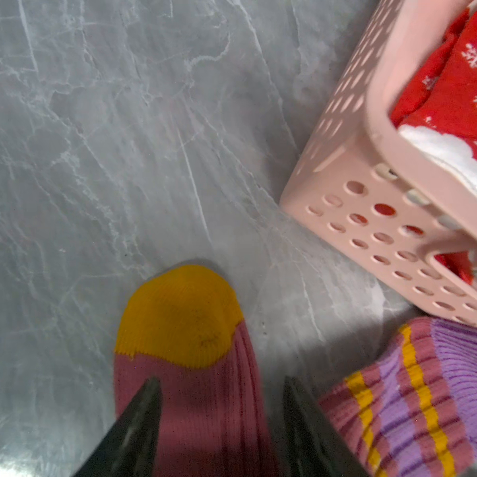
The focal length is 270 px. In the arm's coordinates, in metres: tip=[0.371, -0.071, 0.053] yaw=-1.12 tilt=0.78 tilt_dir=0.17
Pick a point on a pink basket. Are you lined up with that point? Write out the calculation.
Pink basket: pixel (375, 230)
Where the gripper would land if lowered straight down: (211, 376)
Offset right in the image ≈ 0.068 m
Offset up in the image ≈ 0.059 m
Image right, in the arm's axes = (cos(yaw), sin(yaw)) = (cos(-1.12), sin(-1.12)) = (0.436, -0.900)
Image up, in the arm's axes = (-sin(yaw), cos(yaw)) = (0.900, 0.436)
Move = offset right × image right + offset up × image up = 0.068 × (0.436, -0.900) + 0.059 × (0.900, 0.436) = (0.083, -0.035) m
New position = tip + move = (0.371, -0.071) + (0.083, -0.035) = (0.454, -0.106) m
Length of the move = √(0.083² + (-0.035)²) = 0.090 m
Lined up (within 0.02 m)? 0.090 ≥ 0.02, so no
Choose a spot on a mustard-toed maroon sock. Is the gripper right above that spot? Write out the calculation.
Mustard-toed maroon sock: pixel (184, 326)
Where the gripper would land if lowered straight down: (211, 376)
Offset right in the image ≈ -0.013 m
Offset up in the image ≈ 0.020 m
Image right, in the arm's axes = (cos(yaw), sin(yaw)) = (cos(-1.12), sin(-1.12)) = (0.436, -0.900)
Image up, in the arm's axes = (-sin(yaw), cos(yaw)) = (0.900, 0.436)
Move = offset right × image right + offset up × image up = -0.013 × (0.436, -0.900) + 0.020 × (0.900, 0.436) = (0.012, 0.020) m
New position = tip + move = (0.371, -0.071) + (0.012, 0.020) = (0.383, -0.051) m
Length of the move = √(0.012² + 0.020²) = 0.023 m
Lined up (within 0.02 m)? 0.023 ≥ 0.02, so no
